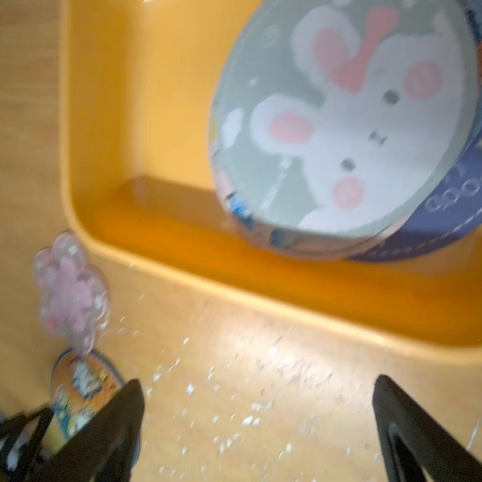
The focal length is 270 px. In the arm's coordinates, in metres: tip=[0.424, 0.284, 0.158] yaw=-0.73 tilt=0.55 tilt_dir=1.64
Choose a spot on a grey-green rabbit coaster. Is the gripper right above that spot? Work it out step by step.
Grey-green rabbit coaster: at (342, 120)
Where the gripper would land: (300, 318)
Error right in the image ~ 0.017 m
Error up in the image ~ 0.121 m
Image right, in the arm's axes = (cos(yaw), sin(yaw)) = (cos(-0.73), sin(-0.73)) = (0.745, -0.667)
Image up, in the arm's axes = (-sin(yaw), cos(yaw)) = (0.667, 0.745)
Move = error right * image right + error up * image up = 0.017 * (0.745, -0.667) + 0.121 * (0.667, 0.745) = (0.093, 0.079) m
Target = tip + move = (0.424, 0.284) + (0.093, 0.079) = (0.517, 0.363) m
Length of the move = sqrt(0.093**2 + 0.079**2) = 0.122 m
Lined up (within 0.02 m)? 0.122 >= 0.02, so no
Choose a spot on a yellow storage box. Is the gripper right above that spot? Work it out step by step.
Yellow storage box: at (154, 125)
Where the gripper would land: (300, 318)
Error right in the image ~ -0.171 m
Error up in the image ~ 0.145 m
Image right, in the arm's axes = (cos(yaw), sin(yaw)) = (cos(-0.73), sin(-0.73)) = (0.745, -0.667)
Image up, in the arm's axes = (-sin(yaw), cos(yaw)) = (0.667, 0.745)
Move = error right * image right + error up * image up = -0.171 * (0.745, -0.667) + 0.145 * (0.667, 0.745) = (-0.031, 0.222) m
Target = tip + move = (0.424, 0.284) + (-0.031, 0.222) = (0.393, 0.506) m
Length of the move = sqrt((-0.031)**2 + 0.222**2) = 0.224 m
Lined up (within 0.02 m)? 0.224 >= 0.02, so no
